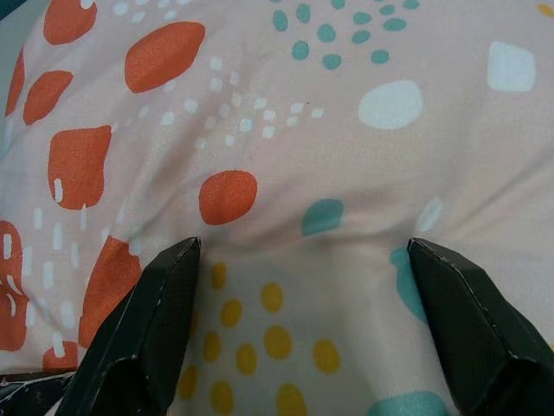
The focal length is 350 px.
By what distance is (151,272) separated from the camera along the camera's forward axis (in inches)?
3.30

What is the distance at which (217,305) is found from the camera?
0.10 metres

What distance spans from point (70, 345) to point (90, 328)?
11mm

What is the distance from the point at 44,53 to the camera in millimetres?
137

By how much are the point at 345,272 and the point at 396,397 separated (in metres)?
0.03

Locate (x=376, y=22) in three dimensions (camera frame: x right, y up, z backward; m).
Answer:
(0.033, 0.059, -0.115)

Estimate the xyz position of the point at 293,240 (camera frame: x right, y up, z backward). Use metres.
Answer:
(0.005, -0.011, -0.102)

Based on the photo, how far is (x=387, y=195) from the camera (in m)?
0.10

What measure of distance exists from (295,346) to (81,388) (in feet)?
0.17

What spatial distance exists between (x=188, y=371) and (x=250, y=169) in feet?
0.20

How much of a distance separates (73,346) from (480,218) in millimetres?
132

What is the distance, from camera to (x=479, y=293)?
0.08 meters

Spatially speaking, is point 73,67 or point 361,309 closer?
point 361,309

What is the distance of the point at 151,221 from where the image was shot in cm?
11.0

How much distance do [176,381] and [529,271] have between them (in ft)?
0.32

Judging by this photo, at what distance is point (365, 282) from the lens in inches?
3.78

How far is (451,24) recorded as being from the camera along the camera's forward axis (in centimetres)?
11.1

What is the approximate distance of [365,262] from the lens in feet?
0.32

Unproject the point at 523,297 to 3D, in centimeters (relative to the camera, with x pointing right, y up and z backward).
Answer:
(6.7, -2.6, -9.5)
